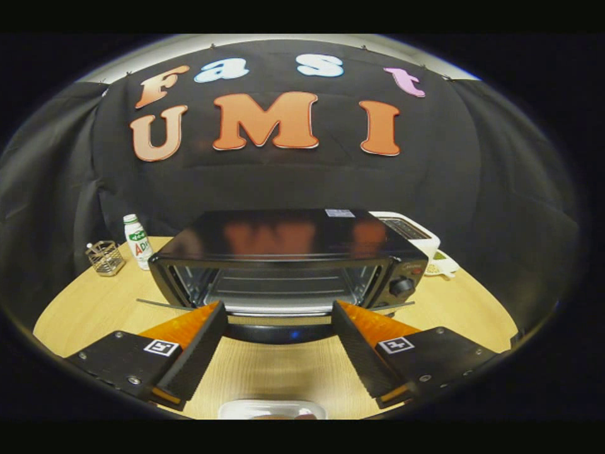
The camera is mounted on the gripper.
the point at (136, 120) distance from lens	21.4 in
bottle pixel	(137, 242)
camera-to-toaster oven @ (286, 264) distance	9.0 in
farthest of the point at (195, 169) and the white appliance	The point at (195, 169)
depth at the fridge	Not visible
